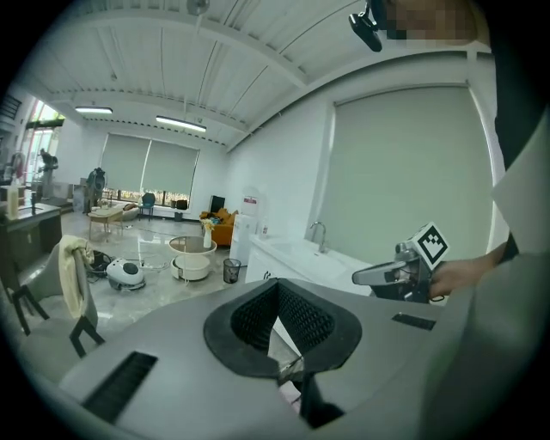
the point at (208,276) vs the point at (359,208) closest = point at (359,208)
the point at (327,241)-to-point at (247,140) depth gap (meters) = 1.82
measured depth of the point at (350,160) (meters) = 1.19
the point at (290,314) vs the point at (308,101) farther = point at (308,101)
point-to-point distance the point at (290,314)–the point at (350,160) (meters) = 1.50
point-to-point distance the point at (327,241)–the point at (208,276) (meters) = 1.64
